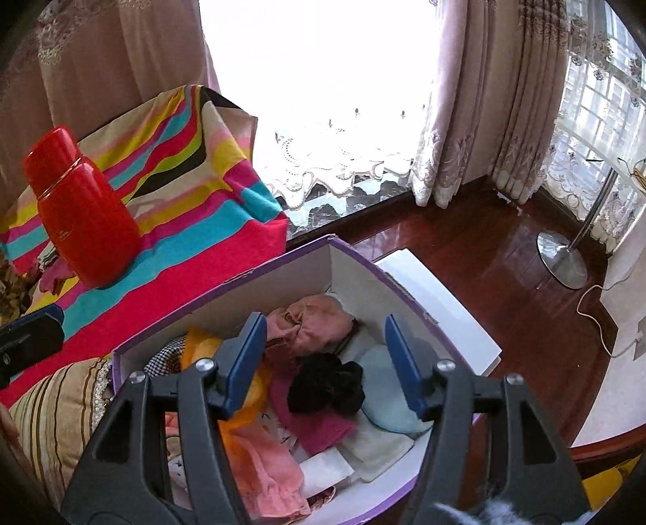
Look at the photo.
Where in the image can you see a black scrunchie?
[327, 388]
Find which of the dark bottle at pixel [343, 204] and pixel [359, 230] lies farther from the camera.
Can't see any dark bottle.
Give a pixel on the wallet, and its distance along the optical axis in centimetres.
Wallet not visible.
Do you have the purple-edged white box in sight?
Yes.
